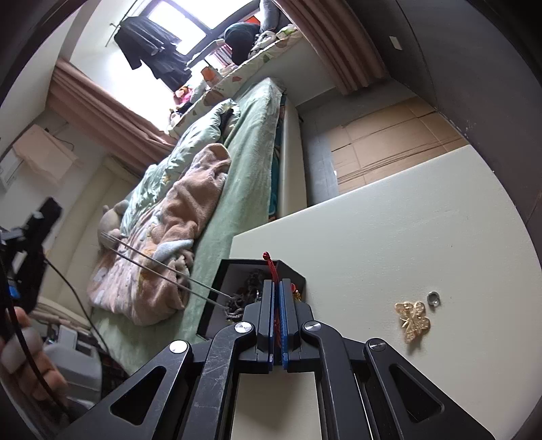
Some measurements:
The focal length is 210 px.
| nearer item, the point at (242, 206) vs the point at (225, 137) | The point at (242, 206) |
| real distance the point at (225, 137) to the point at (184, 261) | 59.8 centimetres |
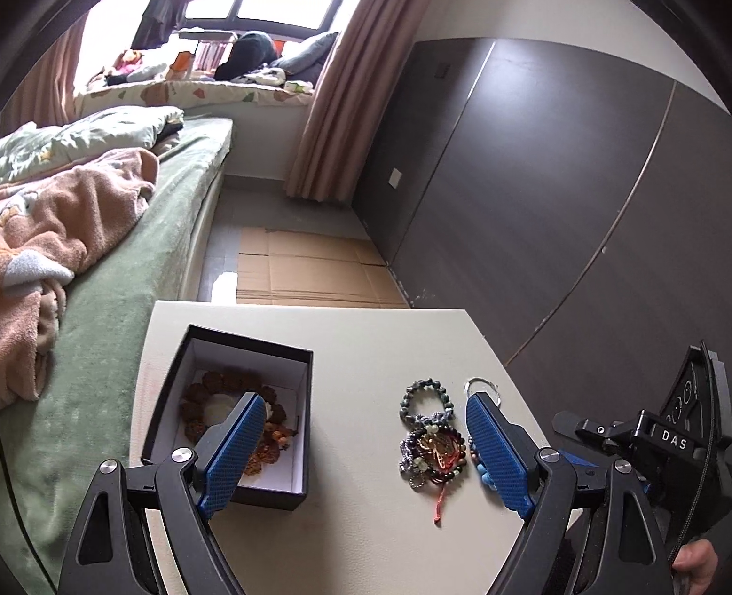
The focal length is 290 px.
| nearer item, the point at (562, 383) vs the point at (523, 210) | The point at (562, 383) |
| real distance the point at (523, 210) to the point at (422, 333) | 57.2 centimetres |
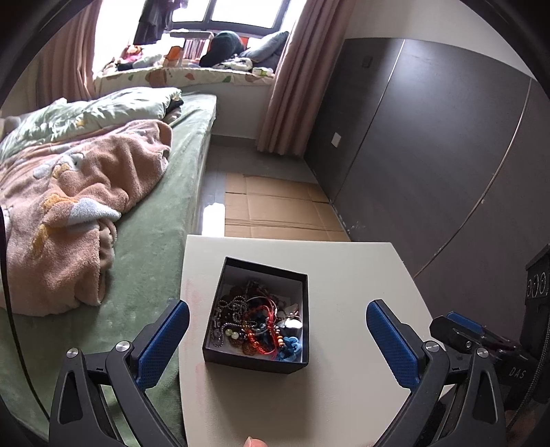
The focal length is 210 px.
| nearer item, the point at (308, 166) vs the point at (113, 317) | The point at (113, 317) |
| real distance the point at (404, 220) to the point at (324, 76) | 118.4 centimetres |
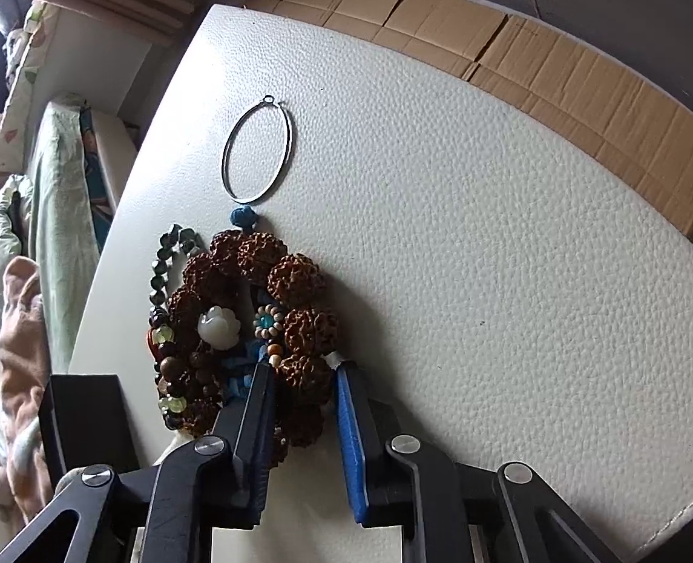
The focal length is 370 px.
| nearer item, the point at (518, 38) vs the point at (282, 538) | The point at (282, 538) |
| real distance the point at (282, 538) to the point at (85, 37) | 172.9 centimetres |
